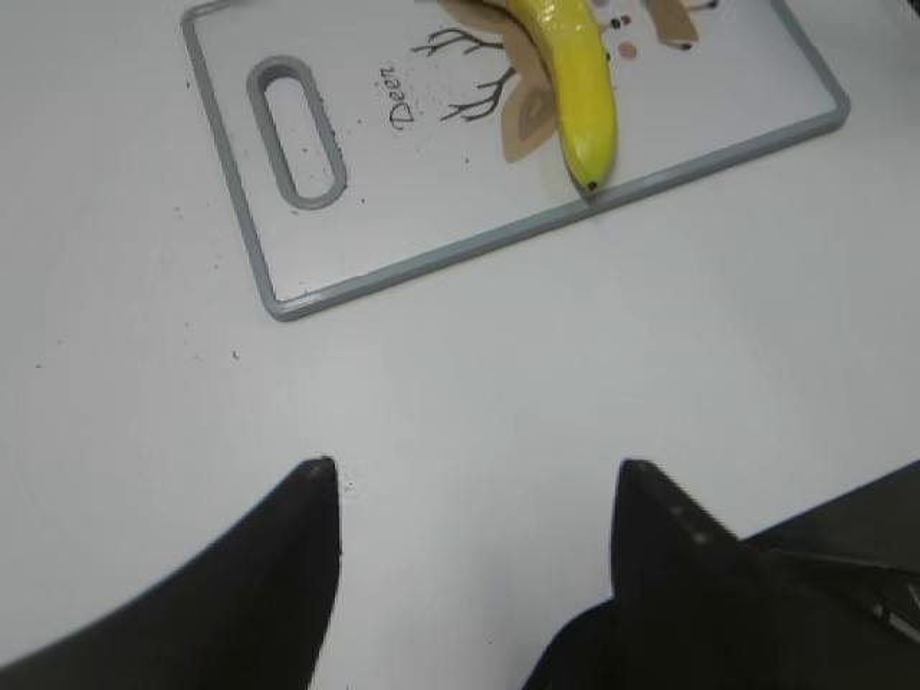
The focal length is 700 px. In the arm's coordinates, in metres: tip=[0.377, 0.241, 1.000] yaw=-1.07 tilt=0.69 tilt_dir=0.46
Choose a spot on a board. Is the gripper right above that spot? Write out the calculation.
Board: pixel (431, 187)
Spot straight below the gripper: (453, 550)
Gap right in the picture ≈ -0.015 m
Gap up in the picture ≈ 0.202 m
Picture right, in the arm's axes = (cos(yaw), sin(yaw)) = (cos(-1.07), sin(-1.07)) = (0.480, -0.877)
Picture up, in the arm's axes = (-sin(yaw), cos(yaw)) = (0.877, 0.480)
Move = gap right * picture right + gap up * picture up = -0.015 * (0.480, -0.877) + 0.202 * (0.877, 0.480) = (0.170, 0.110) m
New position = tip + move = (0.377, 0.241) + (0.170, 0.110) = (0.547, 0.351) m
Length of the move = sqrt(0.170^2 + 0.110^2) = 0.202 m
Lined up (within 0.02 m)? 0.202 >= 0.02, so no
